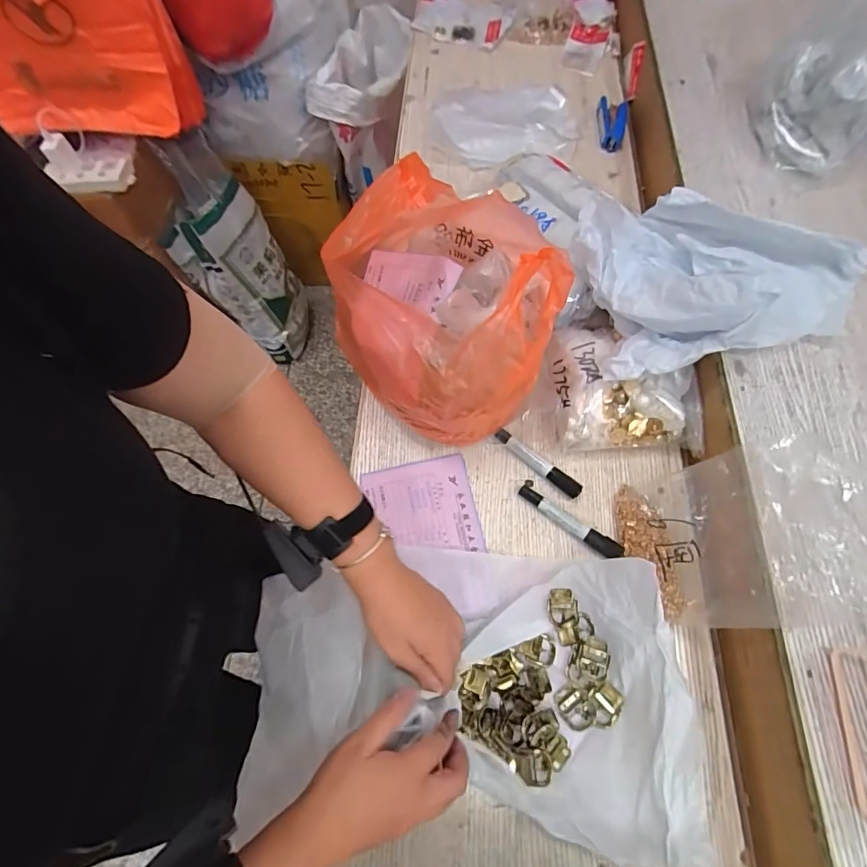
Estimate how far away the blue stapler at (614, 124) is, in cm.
87.3
